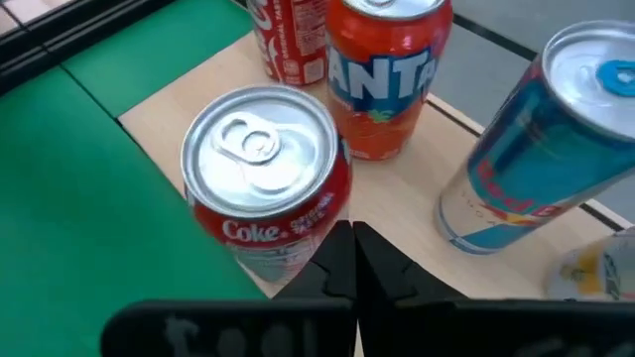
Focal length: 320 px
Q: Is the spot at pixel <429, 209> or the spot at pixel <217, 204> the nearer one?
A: spot at pixel <217, 204>
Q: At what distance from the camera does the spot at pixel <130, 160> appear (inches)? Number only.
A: 12.6
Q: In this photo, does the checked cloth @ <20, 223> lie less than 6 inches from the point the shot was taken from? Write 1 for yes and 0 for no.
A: Checked cloth not found
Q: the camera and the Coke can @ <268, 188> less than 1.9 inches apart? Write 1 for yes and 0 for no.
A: 0
